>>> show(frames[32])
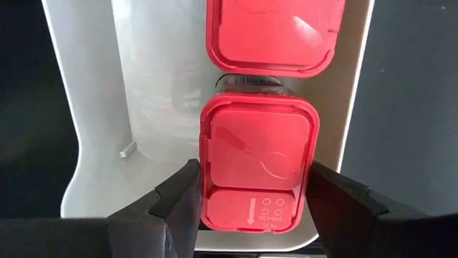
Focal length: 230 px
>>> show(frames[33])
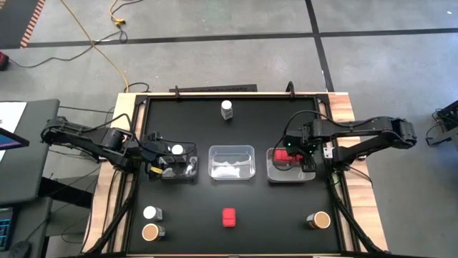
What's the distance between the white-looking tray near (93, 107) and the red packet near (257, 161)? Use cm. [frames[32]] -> 10.5 centimeters
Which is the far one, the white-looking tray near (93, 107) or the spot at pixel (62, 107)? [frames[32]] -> The spot at pixel (62, 107)
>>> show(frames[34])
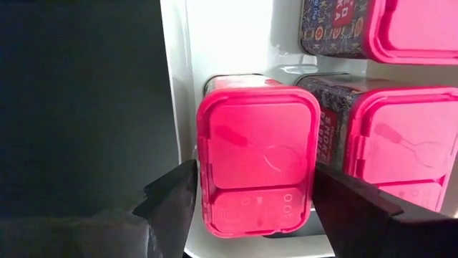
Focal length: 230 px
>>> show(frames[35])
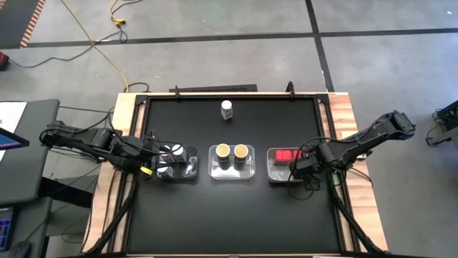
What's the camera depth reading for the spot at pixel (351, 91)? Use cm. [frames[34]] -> 9.6 centimeters
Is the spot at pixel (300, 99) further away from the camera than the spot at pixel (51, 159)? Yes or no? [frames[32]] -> No
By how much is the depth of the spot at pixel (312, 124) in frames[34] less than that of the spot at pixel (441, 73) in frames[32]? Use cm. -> 8.4 centimeters
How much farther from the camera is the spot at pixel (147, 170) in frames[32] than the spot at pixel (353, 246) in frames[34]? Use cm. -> 10.5 centimeters
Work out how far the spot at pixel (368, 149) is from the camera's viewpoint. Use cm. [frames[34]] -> 8.9 centimeters
